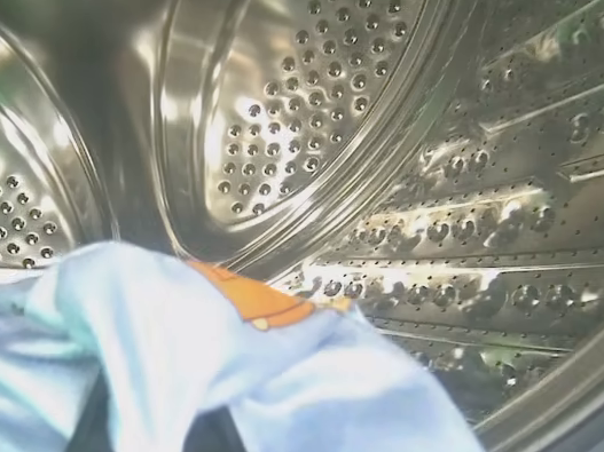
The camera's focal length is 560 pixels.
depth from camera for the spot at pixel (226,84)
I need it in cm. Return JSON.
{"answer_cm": 32.9}
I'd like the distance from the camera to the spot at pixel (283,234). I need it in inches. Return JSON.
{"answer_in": 15.3}
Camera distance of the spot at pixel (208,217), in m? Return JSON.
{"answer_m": 0.362}
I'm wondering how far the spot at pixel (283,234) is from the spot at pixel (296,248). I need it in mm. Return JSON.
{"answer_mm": 13}
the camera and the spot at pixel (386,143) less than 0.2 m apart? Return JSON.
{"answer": false}
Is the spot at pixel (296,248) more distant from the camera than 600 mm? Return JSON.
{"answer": false}
